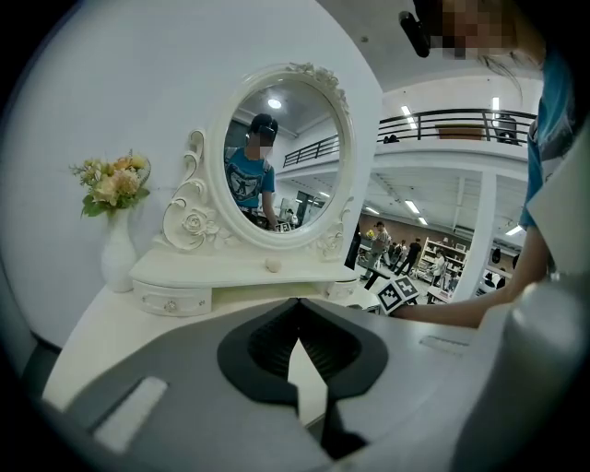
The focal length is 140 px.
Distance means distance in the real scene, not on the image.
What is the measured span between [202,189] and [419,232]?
582.0 cm

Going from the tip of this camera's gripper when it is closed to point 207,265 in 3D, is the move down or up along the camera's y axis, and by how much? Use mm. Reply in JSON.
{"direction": "down", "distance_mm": 29}

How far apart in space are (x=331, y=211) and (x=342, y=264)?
0.28 meters

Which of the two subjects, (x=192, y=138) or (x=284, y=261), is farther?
(x=284, y=261)

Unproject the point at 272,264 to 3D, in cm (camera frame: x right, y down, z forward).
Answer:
(-7.0, 8.9, 39.9)

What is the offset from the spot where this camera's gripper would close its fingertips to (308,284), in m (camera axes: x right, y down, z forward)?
(0.043, 0.159, 0.452)

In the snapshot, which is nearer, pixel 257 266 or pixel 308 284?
pixel 257 266

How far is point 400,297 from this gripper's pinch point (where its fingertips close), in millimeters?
294

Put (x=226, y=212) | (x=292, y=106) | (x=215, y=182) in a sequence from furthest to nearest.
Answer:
(x=292, y=106) > (x=226, y=212) > (x=215, y=182)

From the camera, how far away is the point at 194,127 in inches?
10.50

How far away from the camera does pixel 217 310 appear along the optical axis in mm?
293

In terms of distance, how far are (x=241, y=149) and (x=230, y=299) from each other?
42.7cm

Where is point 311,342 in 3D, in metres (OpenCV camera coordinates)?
(0.011, 0.078, 0.084)

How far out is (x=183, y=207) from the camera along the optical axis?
294mm

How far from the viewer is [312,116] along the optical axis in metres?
0.44

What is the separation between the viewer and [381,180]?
10.138ft

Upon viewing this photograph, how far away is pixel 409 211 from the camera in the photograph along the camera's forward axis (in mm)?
3797

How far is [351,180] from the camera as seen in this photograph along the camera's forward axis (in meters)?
0.55

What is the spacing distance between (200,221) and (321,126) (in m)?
0.55

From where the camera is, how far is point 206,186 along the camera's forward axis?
12.02 inches

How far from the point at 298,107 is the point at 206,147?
35.1 cm

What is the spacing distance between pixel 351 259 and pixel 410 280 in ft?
3.69

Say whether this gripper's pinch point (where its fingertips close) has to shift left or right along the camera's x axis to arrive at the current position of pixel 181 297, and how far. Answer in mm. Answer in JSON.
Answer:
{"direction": "left", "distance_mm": 243}

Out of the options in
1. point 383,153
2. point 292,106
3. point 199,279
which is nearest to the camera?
point 199,279

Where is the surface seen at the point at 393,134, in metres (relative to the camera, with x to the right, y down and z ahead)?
(2.056, -2.119, 2.231)

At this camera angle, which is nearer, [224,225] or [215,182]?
[215,182]

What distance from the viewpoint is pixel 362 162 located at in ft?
1.97
